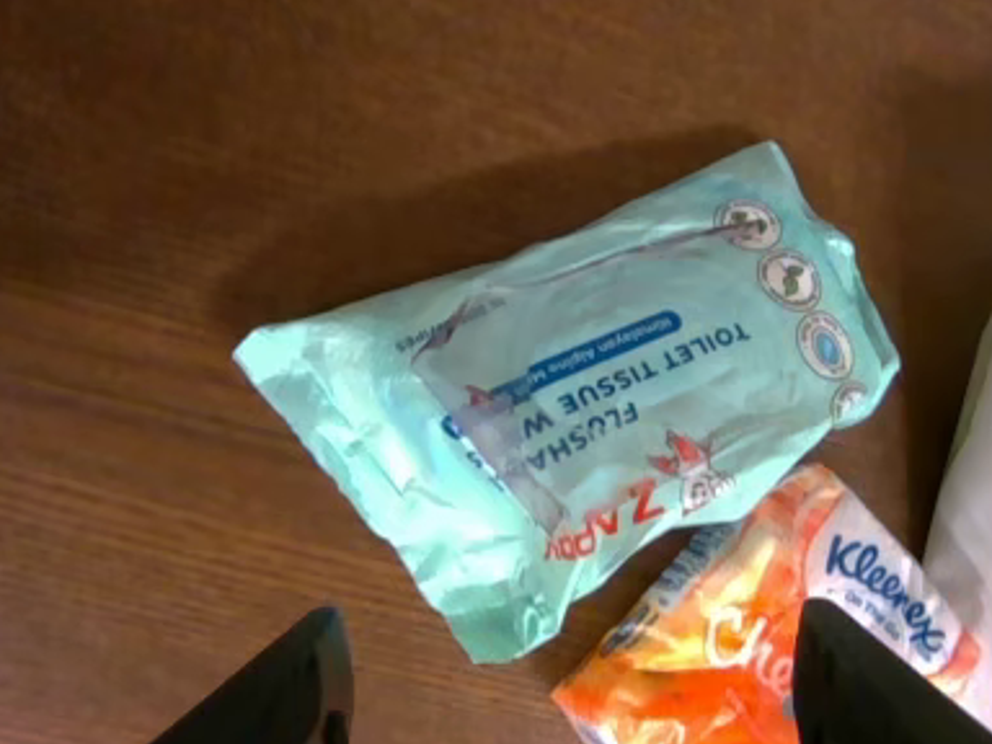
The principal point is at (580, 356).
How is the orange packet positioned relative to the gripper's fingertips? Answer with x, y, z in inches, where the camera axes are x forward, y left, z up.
(2.7, -0.8, -1.4)
